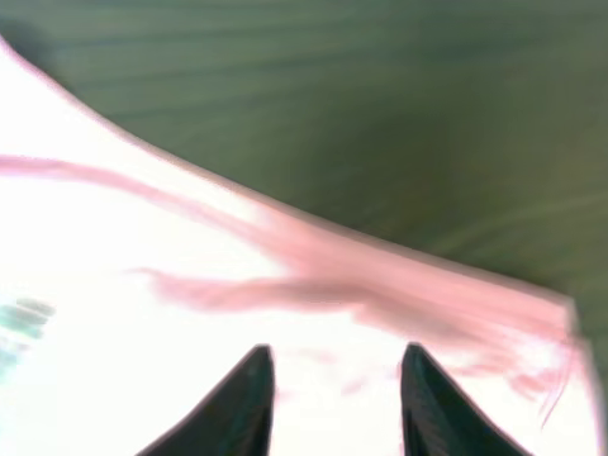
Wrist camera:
Tell me if the point at (42, 67) is nearer to the camera than 20 inches.
[a] Yes [b] No
-> a
What distance is the point at (404, 69) from the camera at?
[a] 2.2 inches [b] 3.9 inches [c] 6.8 inches
-> c
How far off is the point at (67, 348) from whoever took this picture?
[a] 6.6 inches [b] 3.0 inches
-> a
Let me know the depth of the point at (378, 238).
[a] 6.5 inches [b] 9.5 inches [c] 4.4 inches
-> a
Compute the depth of the point at (362, 180) in camera coordinates.
[a] 25.3 inches [b] 13.0 inches [c] 6.6 inches
-> c
what depth is the point at (289, 399) at
[a] 6.1 inches [b] 12.6 inches
-> a
How far into the scene is the point at (499, 177), counting from the camera?
[a] 0.8 inches [b] 1.6 inches [c] 6.4 inches [d] 3.2 inches
-> c
What's the as-the-crow-flies distance from the point at (499, 177) to the point at (42, 67)?
[a] 8.0 inches [b] 14.0 inches [c] 24.6 inches [d] 4.6 inches
-> a
